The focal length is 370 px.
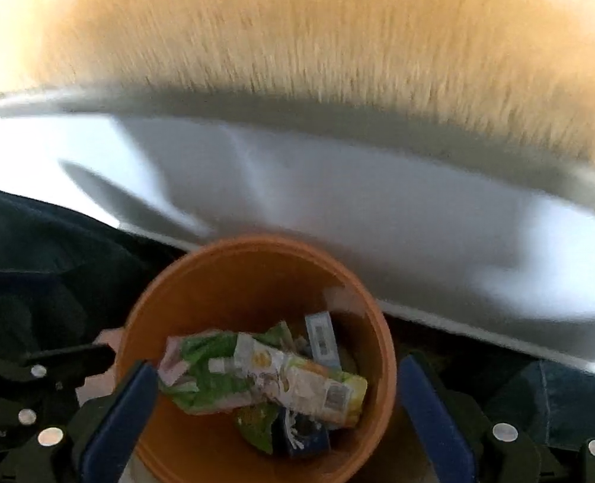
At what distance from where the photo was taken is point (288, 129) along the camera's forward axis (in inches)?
5.98

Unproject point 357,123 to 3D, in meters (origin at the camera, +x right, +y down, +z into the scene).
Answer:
(0.022, -0.043, 0.126)

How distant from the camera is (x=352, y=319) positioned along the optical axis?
343mm

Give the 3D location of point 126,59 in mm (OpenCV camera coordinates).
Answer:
(-69, -76, 124)

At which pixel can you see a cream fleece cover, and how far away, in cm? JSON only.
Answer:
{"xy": [306, 34], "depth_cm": 9.5}

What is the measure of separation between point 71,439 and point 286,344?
358mm

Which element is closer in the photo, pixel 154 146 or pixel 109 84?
pixel 109 84

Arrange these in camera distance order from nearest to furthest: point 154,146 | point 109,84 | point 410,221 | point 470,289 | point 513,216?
point 109,84 < point 513,216 < point 410,221 < point 154,146 < point 470,289

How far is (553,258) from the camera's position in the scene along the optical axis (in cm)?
19.3

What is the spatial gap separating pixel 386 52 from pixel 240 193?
0.708ft

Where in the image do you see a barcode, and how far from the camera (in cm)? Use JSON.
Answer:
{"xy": [322, 337], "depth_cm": 41.5}

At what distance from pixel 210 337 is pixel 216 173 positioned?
0.172m

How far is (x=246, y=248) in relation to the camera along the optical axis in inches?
12.40

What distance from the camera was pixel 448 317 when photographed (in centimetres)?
40.0

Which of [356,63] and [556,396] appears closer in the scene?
[356,63]

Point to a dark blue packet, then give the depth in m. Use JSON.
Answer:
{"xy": [306, 440], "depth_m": 0.349}

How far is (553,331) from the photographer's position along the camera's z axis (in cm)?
30.2

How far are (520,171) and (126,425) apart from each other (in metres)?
0.146

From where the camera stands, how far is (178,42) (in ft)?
0.367

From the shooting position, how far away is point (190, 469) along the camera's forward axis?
0.881 feet
